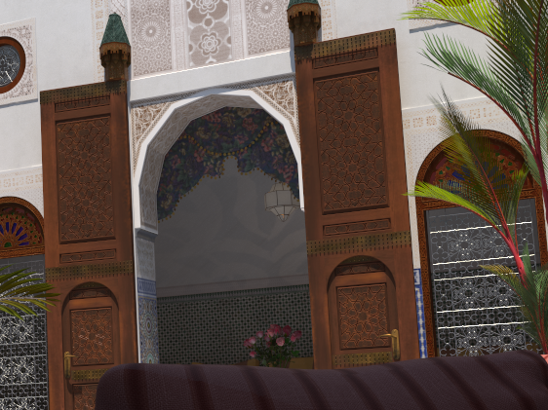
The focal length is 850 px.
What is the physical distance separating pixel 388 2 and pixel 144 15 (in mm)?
1512

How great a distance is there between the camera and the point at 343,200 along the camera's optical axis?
4.79m

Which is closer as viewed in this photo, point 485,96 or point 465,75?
point 465,75

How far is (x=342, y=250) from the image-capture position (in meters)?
4.74

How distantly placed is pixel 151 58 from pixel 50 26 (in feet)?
2.60

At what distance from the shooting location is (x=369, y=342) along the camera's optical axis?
4.62m

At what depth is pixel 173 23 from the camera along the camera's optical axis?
5355mm

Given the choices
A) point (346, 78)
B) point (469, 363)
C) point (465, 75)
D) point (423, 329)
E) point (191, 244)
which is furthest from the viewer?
point (191, 244)

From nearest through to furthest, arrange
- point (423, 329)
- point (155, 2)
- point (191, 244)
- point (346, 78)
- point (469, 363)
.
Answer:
point (469, 363) < point (423, 329) < point (346, 78) < point (155, 2) < point (191, 244)

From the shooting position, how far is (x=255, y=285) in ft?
24.1

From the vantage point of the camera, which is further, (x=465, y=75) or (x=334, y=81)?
(x=334, y=81)

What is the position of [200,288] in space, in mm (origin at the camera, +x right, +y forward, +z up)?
(-649, 7475, -739)

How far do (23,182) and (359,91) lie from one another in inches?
87.6

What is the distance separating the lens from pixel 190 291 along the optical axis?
7.49 m

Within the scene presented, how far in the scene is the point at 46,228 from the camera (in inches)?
207

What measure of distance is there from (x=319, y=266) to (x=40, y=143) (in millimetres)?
2046

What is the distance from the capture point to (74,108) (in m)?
5.36

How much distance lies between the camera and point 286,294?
7244 mm

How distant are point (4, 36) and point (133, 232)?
168cm

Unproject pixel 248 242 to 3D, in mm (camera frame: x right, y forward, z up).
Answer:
(-226, 7424, -324)

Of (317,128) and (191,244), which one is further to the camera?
(191,244)

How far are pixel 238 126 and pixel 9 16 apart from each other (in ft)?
5.74

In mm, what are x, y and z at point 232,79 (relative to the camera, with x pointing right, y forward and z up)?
(-249, 5160, 740)
